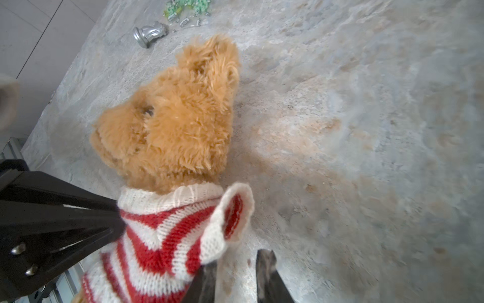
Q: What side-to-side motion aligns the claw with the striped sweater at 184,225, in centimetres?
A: left: 3 centimetres
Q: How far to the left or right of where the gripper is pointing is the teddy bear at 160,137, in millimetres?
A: left: 53 millimetres
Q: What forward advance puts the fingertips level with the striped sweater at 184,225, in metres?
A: 0.01 metres
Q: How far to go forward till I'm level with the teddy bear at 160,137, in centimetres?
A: 6 centimetres
